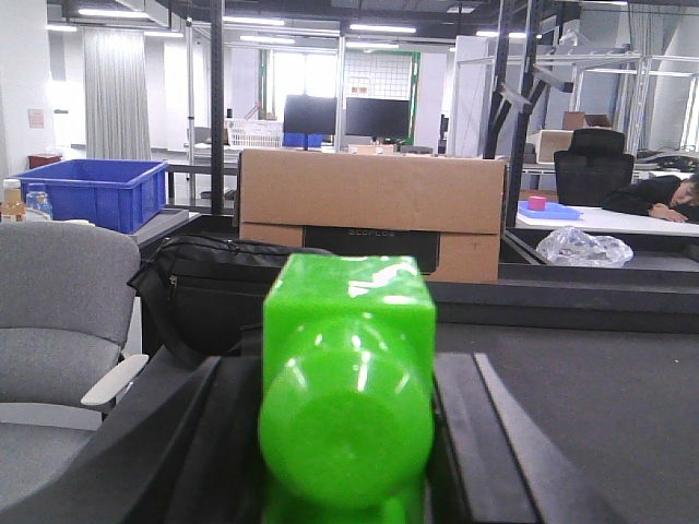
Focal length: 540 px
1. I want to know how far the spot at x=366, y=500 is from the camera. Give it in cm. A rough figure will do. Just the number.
8
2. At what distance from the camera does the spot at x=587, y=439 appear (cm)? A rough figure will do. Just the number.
62
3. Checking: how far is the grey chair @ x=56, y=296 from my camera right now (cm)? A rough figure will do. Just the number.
120
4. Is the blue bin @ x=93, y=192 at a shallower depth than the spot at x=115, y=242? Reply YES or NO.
NO
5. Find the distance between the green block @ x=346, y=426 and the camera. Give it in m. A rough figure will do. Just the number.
0.08
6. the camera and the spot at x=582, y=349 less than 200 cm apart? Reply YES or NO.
YES
